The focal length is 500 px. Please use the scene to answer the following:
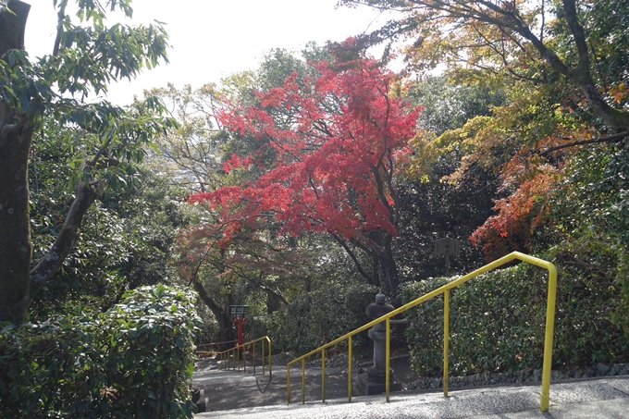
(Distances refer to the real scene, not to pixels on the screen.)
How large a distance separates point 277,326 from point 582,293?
12.7 m

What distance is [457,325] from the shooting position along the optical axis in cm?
666

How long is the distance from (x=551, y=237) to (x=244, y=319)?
41.1 ft

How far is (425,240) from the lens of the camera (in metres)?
13.1

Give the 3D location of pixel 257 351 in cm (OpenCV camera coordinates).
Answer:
(-231, 579, 2042)

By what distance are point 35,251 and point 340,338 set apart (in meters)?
3.64

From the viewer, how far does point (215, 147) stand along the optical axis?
23.1 m

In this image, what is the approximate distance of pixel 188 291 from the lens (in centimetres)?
450

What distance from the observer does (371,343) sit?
1100 cm

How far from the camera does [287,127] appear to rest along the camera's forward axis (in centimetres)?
1731

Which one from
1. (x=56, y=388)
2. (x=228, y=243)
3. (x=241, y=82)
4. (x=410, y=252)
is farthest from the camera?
(x=241, y=82)

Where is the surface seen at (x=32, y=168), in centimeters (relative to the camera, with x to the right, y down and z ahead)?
(-413, -60, 738)

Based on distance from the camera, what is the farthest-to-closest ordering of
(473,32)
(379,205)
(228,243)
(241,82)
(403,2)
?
1. (241,82)
2. (228,243)
3. (379,205)
4. (473,32)
5. (403,2)

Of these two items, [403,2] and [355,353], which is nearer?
[403,2]

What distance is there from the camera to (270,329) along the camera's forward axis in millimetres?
17219

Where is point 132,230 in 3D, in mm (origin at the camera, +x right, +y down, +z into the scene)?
(-3013, 353, 8336)

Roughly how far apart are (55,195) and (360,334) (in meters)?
6.83

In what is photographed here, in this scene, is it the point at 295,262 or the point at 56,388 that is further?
the point at 295,262

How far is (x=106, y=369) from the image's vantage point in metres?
3.44

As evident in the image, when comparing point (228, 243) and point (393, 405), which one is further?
point (228, 243)

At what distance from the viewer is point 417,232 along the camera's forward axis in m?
13.3

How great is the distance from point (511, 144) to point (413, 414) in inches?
260

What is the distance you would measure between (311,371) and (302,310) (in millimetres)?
3410
